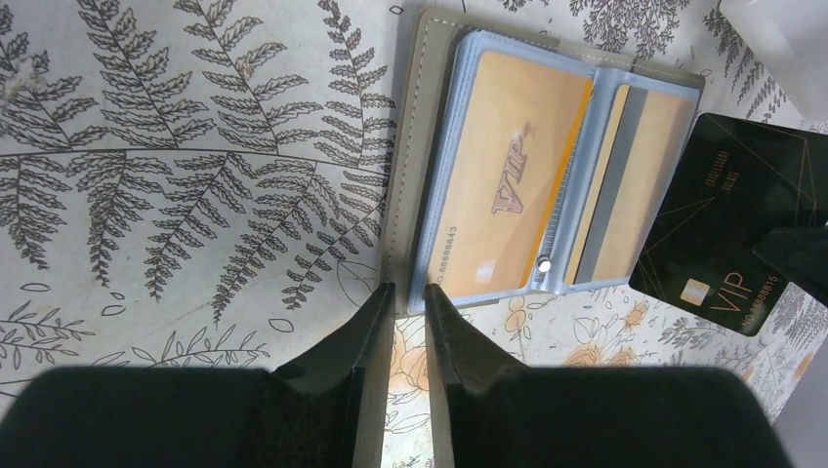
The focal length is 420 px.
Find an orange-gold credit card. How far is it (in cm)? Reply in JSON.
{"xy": [530, 97], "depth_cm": 13.8}
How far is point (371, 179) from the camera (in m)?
0.135
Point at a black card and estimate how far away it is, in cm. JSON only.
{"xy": [749, 185], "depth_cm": 17.4}
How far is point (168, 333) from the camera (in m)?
0.120
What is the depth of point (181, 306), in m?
0.119
